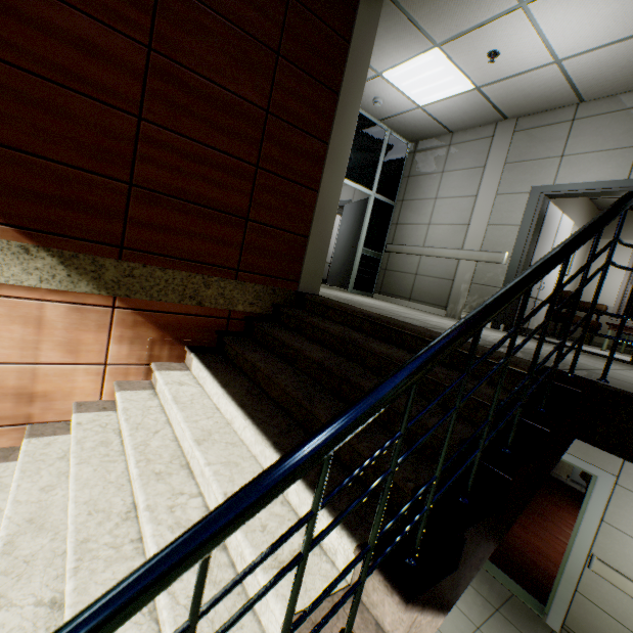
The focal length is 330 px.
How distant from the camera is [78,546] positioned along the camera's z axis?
1.52 metres

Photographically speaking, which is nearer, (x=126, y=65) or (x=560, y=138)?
(x=126, y=65)

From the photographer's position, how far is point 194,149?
2.81m

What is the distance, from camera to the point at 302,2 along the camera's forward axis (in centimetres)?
303

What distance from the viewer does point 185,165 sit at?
2.80 m

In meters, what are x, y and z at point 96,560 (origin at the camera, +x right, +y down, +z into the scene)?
(-0.99, 1.10, 1.47)

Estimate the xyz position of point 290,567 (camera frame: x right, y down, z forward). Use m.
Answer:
(-0.06, 0.62, 0.81)

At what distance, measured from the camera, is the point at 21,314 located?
2416 mm

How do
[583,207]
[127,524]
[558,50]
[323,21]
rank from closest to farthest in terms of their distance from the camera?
[127,524] < [323,21] < [558,50] < [583,207]

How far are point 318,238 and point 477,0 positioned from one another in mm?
2874

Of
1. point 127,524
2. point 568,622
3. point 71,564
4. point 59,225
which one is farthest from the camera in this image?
point 568,622

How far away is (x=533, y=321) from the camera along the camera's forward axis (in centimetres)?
579

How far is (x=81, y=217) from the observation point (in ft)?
8.14

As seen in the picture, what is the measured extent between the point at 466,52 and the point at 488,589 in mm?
7111

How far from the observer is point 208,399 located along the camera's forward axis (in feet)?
8.25

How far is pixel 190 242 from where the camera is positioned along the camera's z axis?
2.96m

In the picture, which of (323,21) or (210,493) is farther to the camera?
(323,21)

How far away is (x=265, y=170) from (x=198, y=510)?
113 inches

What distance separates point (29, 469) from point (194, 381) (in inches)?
45.0

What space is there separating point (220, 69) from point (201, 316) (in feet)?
7.05

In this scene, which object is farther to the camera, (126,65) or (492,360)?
(126,65)

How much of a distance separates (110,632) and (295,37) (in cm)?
403

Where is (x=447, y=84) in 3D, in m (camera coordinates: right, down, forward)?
(1.89, -3.35, 4.73)
